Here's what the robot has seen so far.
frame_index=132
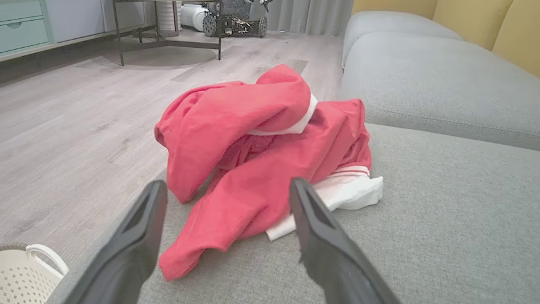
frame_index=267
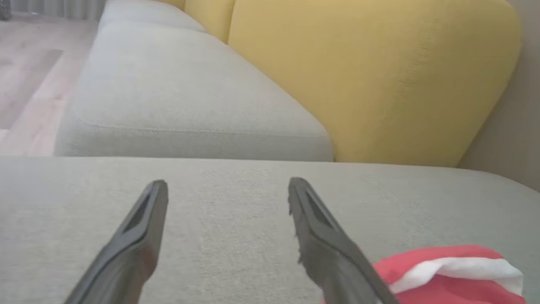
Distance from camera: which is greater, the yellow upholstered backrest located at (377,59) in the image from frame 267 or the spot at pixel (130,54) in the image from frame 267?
The spot at pixel (130,54) in the image from frame 267, by depth.
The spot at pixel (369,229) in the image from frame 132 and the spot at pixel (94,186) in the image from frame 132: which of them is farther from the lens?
I'd go with the spot at pixel (94,186) in the image from frame 132.
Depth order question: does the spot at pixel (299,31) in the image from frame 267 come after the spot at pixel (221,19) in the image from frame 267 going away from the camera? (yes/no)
No.
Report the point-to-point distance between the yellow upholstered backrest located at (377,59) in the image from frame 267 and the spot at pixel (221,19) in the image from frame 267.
Roughly 1.16 metres.
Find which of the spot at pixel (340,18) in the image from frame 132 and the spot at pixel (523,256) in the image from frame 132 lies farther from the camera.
The spot at pixel (340,18) in the image from frame 132 is further.
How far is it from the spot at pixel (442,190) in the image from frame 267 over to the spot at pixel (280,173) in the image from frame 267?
About 0.25 metres, straight-line.
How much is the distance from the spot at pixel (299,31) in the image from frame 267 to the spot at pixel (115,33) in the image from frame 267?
It's about 0.64 metres.
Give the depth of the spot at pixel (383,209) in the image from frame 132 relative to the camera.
Roughly 0.31 metres from the viewpoint.
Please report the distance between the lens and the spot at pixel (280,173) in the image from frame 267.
Approximately 0.41 metres.
